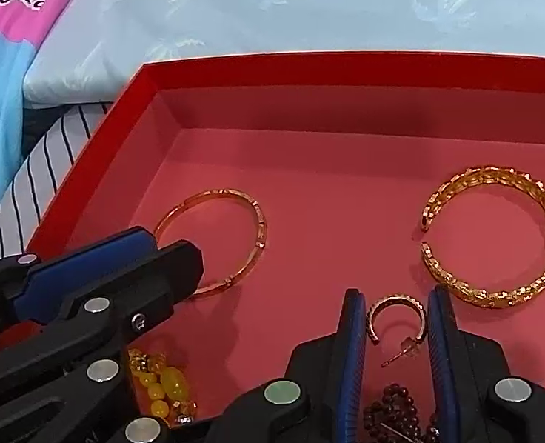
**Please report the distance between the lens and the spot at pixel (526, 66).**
144 millimetres

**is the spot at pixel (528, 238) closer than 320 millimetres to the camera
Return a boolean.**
true

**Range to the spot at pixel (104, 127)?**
213 millimetres

